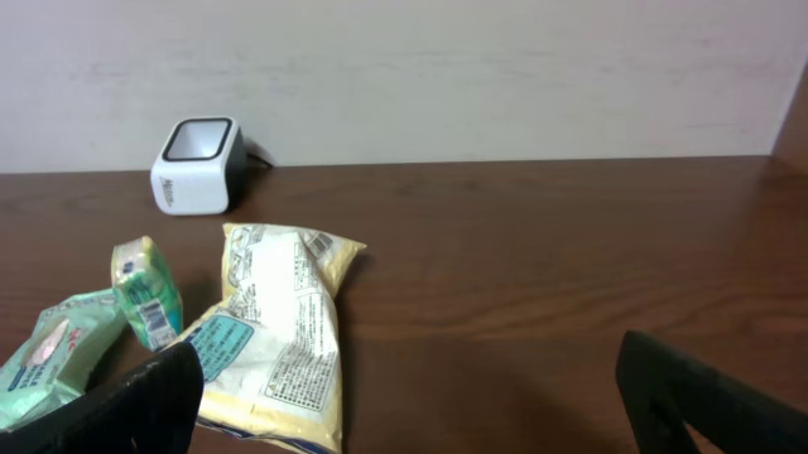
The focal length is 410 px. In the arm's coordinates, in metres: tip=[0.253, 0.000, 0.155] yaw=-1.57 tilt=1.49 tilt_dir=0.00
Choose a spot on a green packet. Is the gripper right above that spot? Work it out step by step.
Green packet: at (46, 371)
Going straight down, the gripper lands: below the picture
Offset right in the picture ~ -0.236 m
Offset up in the picture ~ 0.117 m
Picture right, in the arm's axes = (cos(yaw), sin(yaw)) = (cos(-1.57), sin(-1.57)) = (0.001, -1.000)
Picture up, in the arm's axes = (-sin(yaw), cos(yaw)) = (1.000, 0.001)
Move = offset right * picture right + offset up * picture up = -0.236 * (0.001, -1.000) + 0.117 * (1.000, 0.001) = (0.117, 0.236) m
Goal = tip + move = (0.253, 0.000) + (0.117, 0.236) = (0.370, 0.236) m
Distance to move = sqrt(0.117**2 + 0.236**2) = 0.263 m
Lined up (within 0.02 m)? 0.263 >= 0.02, so no
